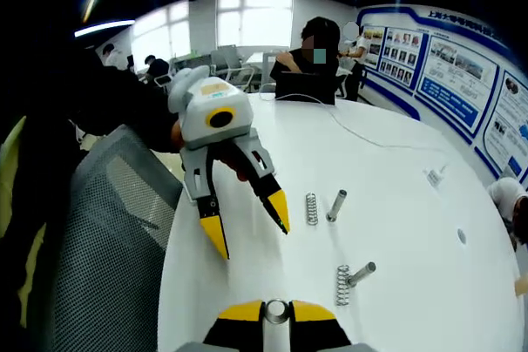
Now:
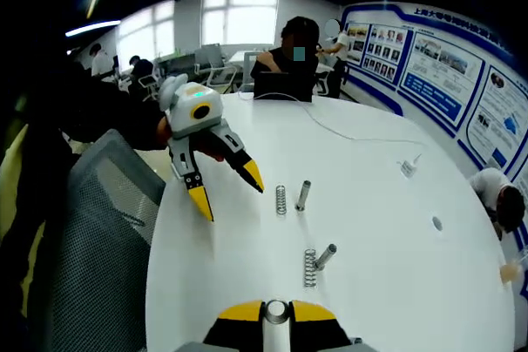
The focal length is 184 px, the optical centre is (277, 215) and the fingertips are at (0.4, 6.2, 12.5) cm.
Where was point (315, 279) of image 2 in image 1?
[347, 298]
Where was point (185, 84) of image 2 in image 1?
[202, 80]
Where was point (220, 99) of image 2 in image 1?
[248, 103]
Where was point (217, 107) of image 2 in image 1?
[244, 114]
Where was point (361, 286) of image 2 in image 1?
[392, 303]
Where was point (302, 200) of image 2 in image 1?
[335, 211]
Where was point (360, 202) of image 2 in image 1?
[391, 213]
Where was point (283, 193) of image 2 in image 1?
[314, 202]
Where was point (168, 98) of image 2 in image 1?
[179, 96]
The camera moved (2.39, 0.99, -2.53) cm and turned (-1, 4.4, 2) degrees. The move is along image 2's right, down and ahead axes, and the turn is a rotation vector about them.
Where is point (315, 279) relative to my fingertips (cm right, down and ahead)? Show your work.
Match in image 1: (347, 298)
Lens distortion: too large to triangulate
Estimated depth: about 23.6 cm
Right of the camera: about 5.1 cm
Down from the camera: about 8.8 cm
Offset = (right, down, depth) - fingertips = (5.1, 8.8, 23.6) - (0.4, 6.2, 12.5) = (4.7, 2.6, 11.1) cm
Would closing now pinch that exact spot? no
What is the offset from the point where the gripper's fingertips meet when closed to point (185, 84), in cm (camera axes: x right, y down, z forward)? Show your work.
Match in image 1: (202, 80)
Lens distortion: too large to triangulate
Estimated depth: about 16.9 cm
Right of the camera: about -11.8 cm
Down from the camera: about -16.7 cm
Offset = (right, down, depth) - fingertips = (-11.8, -16.7, 16.9) - (0.4, 6.2, 12.5) = (-12.2, -22.9, 4.4) cm
Would closing now pinch that exact spot? no
